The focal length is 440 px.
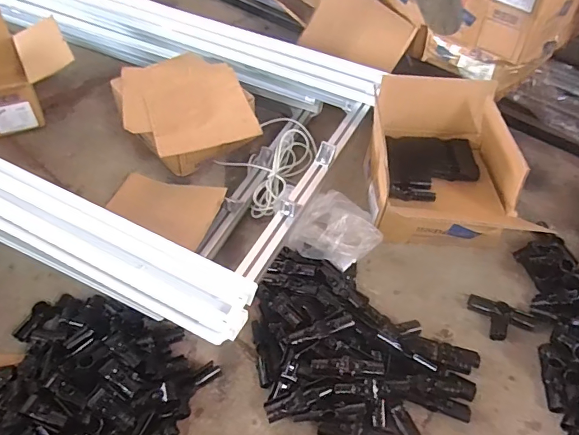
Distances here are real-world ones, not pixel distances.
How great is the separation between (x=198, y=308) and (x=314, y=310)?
275 millimetres

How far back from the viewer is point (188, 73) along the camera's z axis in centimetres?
132.1

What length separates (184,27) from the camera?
174.8 centimetres

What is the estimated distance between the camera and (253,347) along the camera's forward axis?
0.872 m

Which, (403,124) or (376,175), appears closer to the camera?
(376,175)

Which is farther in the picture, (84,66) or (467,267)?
(84,66)

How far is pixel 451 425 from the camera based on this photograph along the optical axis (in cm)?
79.2

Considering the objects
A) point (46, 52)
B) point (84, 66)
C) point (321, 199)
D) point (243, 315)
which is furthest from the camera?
point (84, 66)

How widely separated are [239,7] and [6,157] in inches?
49.65

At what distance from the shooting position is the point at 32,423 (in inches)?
29.33

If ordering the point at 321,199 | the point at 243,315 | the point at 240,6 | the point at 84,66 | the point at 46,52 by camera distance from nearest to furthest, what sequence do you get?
the point at 243,315 → the point at 321,199 → the point at 46,52 → the point at 84,66 → the point at 240,6

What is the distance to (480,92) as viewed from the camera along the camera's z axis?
1.146 m

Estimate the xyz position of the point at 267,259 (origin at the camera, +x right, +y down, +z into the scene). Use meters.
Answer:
(-0.042, 0.082, 0.856)

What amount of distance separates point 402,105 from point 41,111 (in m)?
1.057

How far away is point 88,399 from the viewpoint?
0.742m

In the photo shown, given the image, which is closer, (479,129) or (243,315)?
(243,315)

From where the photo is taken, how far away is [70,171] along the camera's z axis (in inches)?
46.71

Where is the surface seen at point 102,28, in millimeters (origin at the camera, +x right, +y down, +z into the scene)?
(-710, -716, 1664)

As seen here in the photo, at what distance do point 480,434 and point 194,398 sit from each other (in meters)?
0.521

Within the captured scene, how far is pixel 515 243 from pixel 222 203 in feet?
2.414

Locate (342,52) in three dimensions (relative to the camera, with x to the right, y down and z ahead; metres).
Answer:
(0.172, -0.534, 1.422)

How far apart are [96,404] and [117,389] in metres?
0.039

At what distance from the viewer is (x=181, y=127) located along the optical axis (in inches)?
44.58
